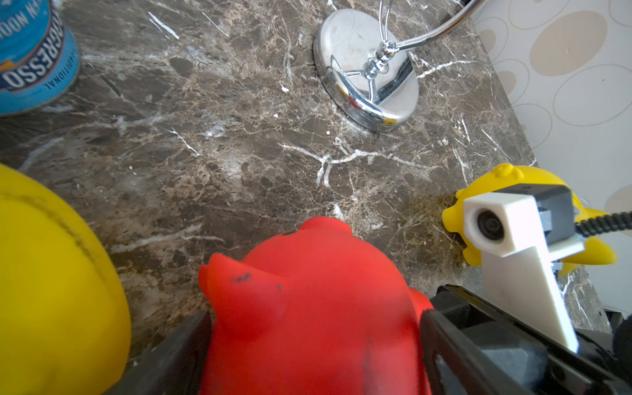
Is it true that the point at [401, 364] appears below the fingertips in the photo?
yes
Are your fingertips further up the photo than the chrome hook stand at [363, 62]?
no
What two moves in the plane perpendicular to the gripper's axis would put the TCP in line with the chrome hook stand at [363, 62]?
right by 6cm / up by 10cm
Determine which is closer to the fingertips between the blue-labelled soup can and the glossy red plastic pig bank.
the glossy red plastic pig bank
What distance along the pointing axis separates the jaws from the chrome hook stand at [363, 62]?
22cm
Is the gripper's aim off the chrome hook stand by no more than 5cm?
no
